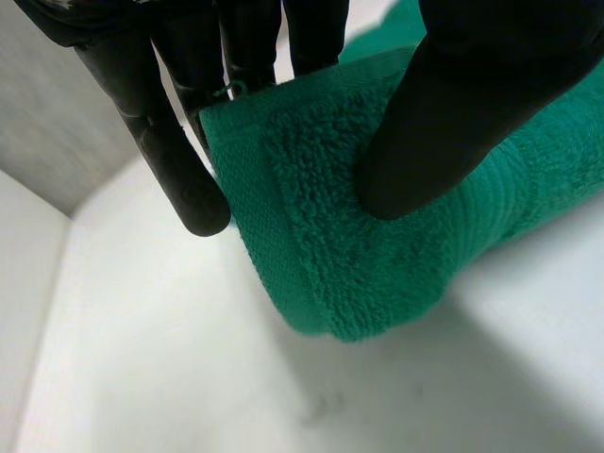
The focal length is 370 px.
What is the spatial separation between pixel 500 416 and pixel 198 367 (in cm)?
18.6

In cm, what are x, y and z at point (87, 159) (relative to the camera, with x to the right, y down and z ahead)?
(-36.3, -11.9, 61.9)

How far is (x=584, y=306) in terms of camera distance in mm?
158

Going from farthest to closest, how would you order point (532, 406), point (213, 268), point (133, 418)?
1. point (213, 268)
2. point (133, 418)
3. point (532, 406)

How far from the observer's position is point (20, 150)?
1.899ft

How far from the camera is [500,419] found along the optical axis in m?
0.147

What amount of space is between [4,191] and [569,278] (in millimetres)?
679

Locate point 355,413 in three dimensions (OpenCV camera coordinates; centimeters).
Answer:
(2.5, 8.9, 17.8)

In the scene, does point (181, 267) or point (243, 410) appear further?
point (181, 267)

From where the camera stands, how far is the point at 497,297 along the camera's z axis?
177 mm

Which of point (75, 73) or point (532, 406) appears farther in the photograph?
point (75, 73)

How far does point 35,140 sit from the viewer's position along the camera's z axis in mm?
578

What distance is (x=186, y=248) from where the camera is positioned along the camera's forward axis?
36.7 centimetres

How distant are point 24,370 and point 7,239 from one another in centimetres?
20.1

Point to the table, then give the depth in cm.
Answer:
(142, 377), 28.0 cm

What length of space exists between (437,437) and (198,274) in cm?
23.4

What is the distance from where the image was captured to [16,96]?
1.779 ft

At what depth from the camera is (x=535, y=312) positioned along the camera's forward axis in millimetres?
165

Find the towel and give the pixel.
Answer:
(321, 245)
